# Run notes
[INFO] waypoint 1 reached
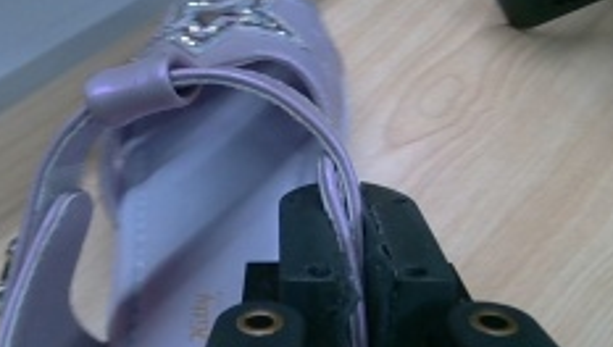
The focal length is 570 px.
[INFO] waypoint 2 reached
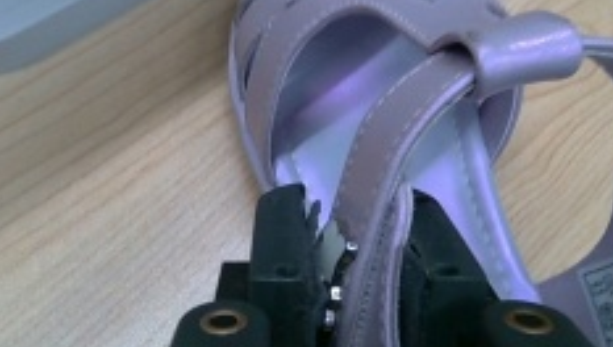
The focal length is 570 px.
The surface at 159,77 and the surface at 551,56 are 11.8 cm apart.
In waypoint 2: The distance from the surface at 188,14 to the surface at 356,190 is 11.8 cm.
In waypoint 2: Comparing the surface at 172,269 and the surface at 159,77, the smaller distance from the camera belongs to the surface at 172,269.
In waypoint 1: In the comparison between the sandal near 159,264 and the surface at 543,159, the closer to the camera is the sandal near 159,264.
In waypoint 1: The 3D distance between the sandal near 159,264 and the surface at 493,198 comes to 11.1 cm.
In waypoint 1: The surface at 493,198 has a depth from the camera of 19.2 cm.
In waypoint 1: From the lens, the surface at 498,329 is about 6.9 cm away.
